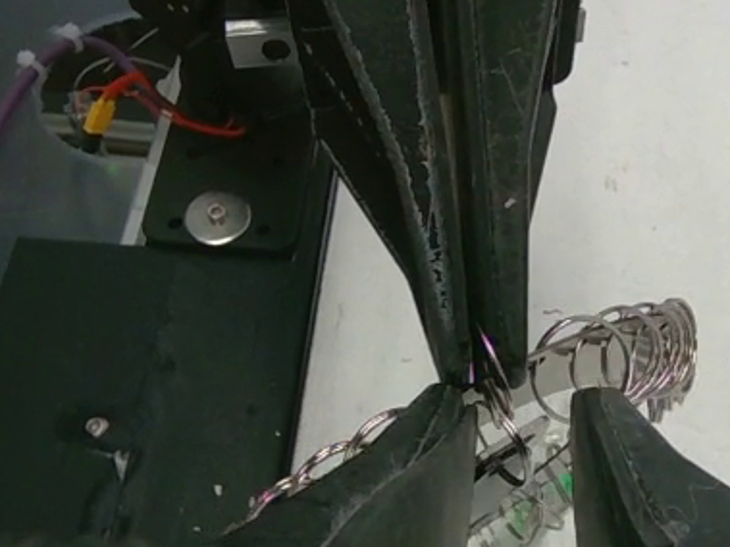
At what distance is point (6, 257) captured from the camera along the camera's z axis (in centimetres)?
41.7

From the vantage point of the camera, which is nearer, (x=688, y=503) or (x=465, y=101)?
(x=688, y=503)

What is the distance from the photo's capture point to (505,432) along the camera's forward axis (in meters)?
0.150

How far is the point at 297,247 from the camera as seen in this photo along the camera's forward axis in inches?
16.14

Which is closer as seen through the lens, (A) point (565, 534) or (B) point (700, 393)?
(A) point (565, 534)

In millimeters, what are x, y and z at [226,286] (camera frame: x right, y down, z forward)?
(-61, 6, 403)

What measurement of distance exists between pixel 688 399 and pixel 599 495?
11.05 inches

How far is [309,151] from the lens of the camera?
43.0 centimetres

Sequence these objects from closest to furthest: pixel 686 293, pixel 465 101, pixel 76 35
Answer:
pixel 465 101, pixel 686 293, pixel 76 35

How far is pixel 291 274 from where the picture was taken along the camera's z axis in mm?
404

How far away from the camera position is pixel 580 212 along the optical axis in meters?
0.416

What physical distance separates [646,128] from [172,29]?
24.1 cm

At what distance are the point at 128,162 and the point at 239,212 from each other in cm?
6.7

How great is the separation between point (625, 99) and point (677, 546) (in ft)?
1.363

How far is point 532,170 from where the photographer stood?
0.465 feet

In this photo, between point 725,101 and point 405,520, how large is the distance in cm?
42.6

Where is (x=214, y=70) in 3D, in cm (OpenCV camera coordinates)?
(-6.6, -9.3, 41.1)

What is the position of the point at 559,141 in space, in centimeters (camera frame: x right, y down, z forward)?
(10.4, -7.1, 43.9)

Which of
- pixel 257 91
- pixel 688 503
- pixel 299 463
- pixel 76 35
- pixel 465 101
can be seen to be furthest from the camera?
pixel 76 35

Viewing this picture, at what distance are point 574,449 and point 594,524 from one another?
24 millimetres

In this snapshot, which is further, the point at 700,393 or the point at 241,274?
the point at 241,274

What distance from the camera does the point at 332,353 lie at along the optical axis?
38.4 cm

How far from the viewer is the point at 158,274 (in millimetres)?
407
